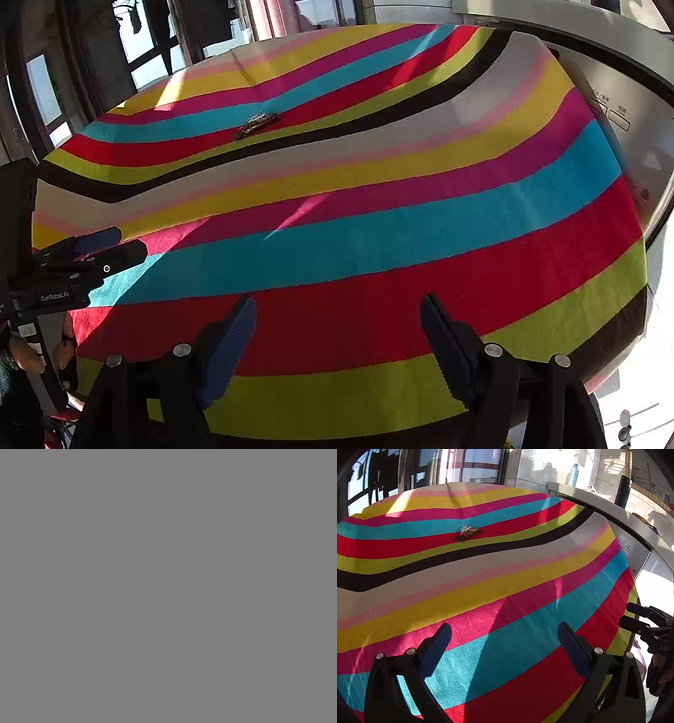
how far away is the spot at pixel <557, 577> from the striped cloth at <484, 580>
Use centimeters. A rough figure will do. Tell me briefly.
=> ~15 cm
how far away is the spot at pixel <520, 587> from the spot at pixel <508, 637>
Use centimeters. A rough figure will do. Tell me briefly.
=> ~10 cm
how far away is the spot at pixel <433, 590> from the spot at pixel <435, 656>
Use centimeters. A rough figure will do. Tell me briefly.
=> ~14 cm
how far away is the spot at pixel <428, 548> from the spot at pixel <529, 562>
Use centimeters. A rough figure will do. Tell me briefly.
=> ~25 cm
